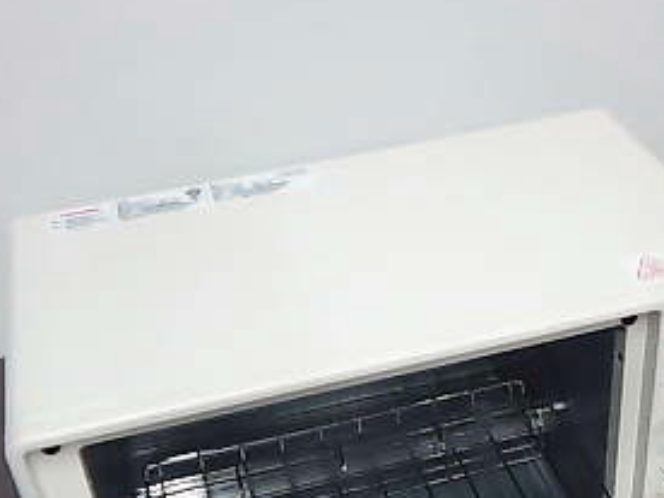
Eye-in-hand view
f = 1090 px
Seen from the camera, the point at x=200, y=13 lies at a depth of 77.5cm.
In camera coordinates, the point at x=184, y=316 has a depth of 51.6cm.
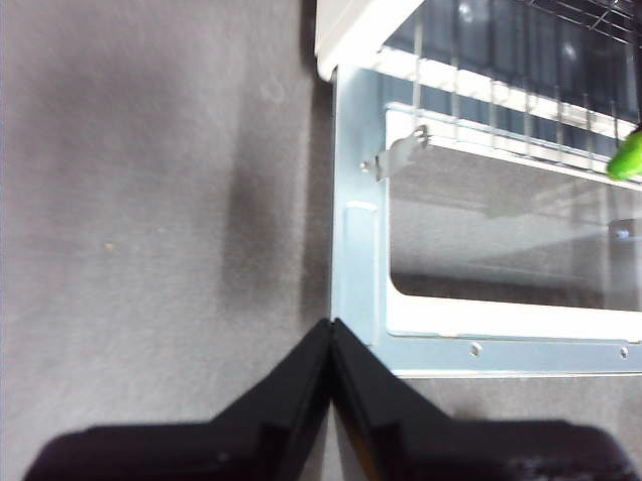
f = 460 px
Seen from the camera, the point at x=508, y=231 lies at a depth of 32.8cm.
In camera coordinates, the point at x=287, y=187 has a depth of 26.8cm.
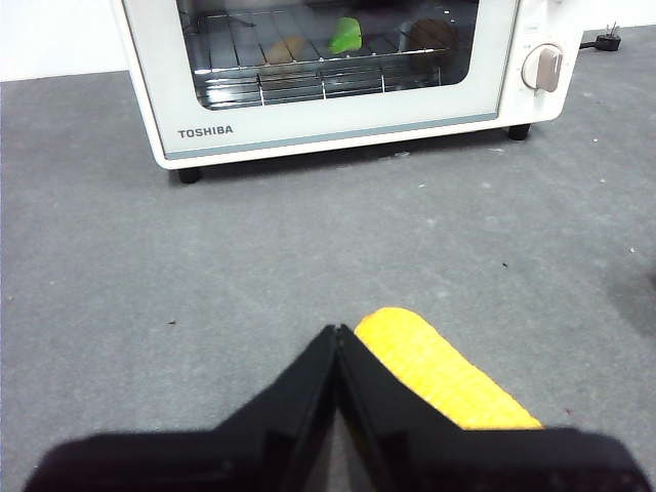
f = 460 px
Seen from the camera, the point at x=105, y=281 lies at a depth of 31.3cm.
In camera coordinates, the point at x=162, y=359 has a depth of 26.1cm.
